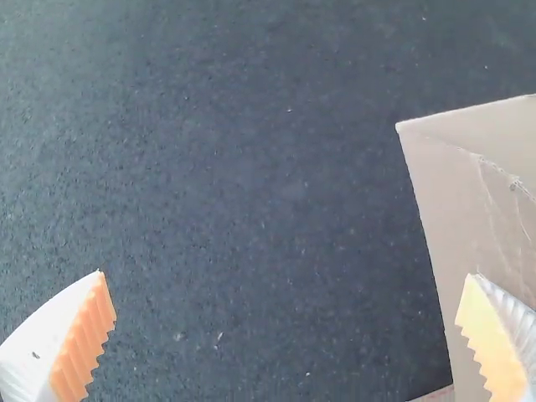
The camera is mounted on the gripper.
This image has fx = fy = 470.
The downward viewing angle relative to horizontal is 71 deg.
